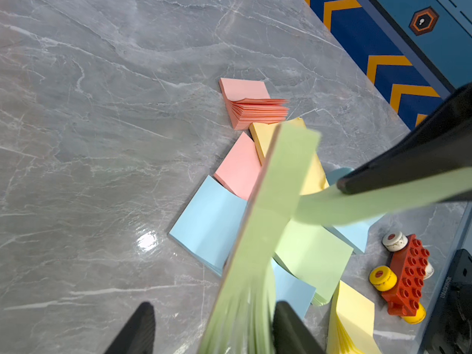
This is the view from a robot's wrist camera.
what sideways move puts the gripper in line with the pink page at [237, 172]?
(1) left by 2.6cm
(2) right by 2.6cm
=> 2
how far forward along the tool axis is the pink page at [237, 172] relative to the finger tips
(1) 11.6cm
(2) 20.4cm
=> 2
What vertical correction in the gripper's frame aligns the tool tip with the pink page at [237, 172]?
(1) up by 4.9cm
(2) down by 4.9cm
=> 2
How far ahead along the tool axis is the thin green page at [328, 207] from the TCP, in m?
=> 0.019m
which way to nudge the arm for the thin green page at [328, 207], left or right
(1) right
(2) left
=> 1
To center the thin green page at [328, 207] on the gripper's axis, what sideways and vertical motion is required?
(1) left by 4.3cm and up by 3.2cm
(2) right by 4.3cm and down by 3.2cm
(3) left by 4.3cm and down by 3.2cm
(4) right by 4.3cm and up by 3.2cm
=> 4
